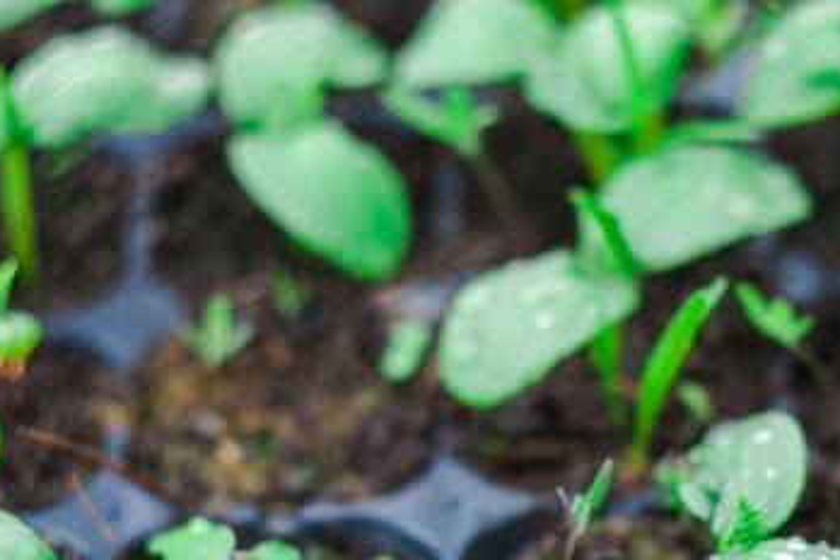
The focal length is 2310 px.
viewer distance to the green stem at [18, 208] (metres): 0.44
